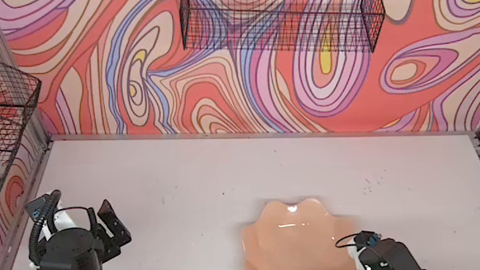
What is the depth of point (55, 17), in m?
1.013
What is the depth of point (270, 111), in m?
1.234
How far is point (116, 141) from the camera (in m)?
1.274
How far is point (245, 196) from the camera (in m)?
1.111
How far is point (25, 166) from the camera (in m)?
1.202
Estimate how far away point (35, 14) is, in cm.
100.6
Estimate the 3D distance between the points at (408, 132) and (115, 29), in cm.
81.2
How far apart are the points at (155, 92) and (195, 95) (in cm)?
9.9
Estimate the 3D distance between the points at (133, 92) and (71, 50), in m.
0.173
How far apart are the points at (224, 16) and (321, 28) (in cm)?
22.3
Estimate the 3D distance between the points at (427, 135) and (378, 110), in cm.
16.8
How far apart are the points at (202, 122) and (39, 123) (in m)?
0.427
